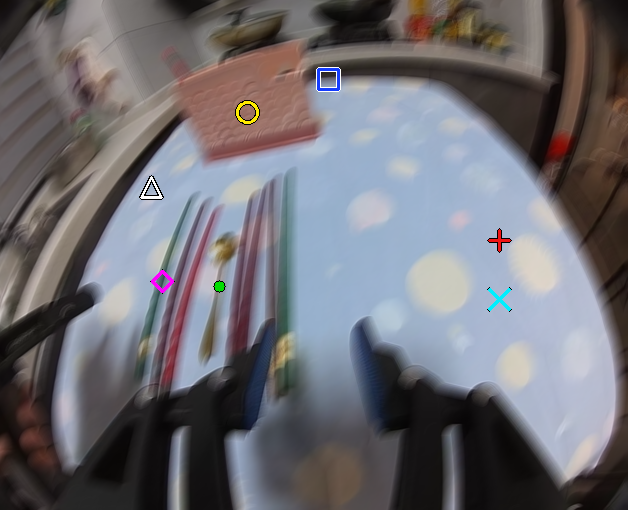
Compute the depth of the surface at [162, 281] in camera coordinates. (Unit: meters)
0.235 meters
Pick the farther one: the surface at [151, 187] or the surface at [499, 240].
the surface at [151, 187]
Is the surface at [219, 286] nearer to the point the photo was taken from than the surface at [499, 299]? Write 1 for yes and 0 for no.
0
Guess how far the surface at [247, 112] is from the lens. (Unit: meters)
0.295 meters
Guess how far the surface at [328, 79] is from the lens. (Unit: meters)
0.630 meters
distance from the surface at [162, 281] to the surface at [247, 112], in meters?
0.240 meters
